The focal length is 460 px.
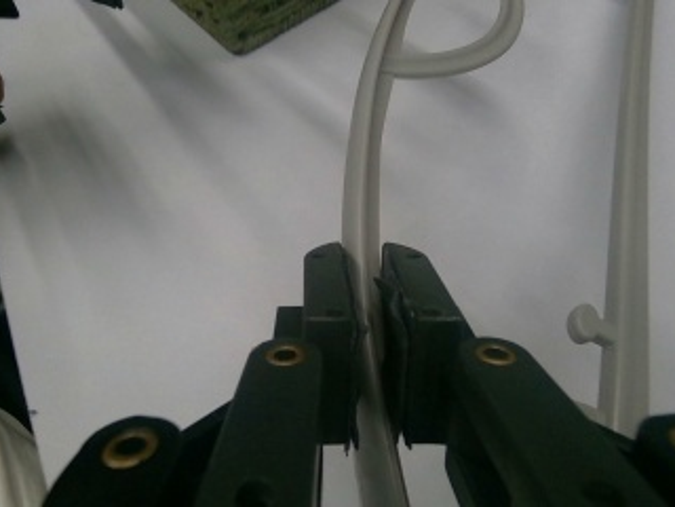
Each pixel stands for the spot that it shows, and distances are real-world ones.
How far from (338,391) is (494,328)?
0.100m

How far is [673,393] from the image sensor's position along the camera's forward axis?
0.453ft

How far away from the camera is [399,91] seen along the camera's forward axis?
233 mm

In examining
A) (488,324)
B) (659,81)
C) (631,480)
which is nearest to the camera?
(631,480)

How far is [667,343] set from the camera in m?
0.146

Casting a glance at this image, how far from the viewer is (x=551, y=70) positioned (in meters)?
0.222

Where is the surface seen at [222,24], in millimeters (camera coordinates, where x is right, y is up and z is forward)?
(-67, 133, 263)

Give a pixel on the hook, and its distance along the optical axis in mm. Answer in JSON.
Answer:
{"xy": [467, 47], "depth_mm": 235}

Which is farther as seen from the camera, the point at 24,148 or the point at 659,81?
the point at 24,148

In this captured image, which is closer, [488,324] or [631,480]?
[631,480]

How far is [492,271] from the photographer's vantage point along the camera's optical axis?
17.0 centimetres

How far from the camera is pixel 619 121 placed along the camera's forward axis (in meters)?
0.197

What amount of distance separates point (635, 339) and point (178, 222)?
7.32 inches

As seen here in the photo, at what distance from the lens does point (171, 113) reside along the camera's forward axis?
0.260 meters

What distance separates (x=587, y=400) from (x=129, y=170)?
0.228 meters

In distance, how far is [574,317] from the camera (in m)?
0.152

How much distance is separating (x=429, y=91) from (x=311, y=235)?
0.324 ft

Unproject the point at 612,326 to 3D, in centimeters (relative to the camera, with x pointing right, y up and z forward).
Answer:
(8.8, -2.3, 14.9)
